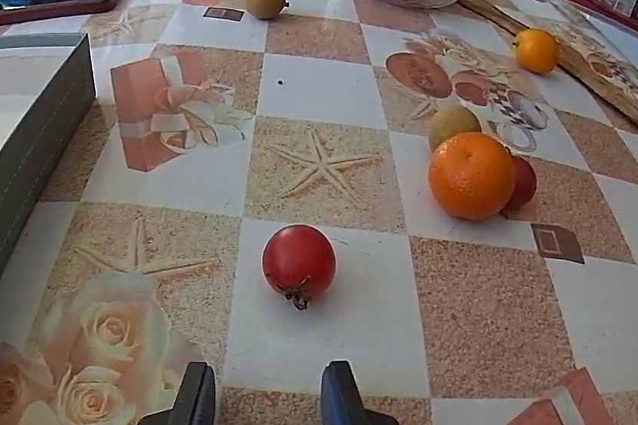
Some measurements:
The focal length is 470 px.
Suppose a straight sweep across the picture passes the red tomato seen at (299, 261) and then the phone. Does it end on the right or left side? left
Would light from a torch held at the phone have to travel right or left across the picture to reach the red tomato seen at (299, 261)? right
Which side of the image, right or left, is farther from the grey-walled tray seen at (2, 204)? right
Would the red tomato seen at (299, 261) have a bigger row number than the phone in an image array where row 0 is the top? yes
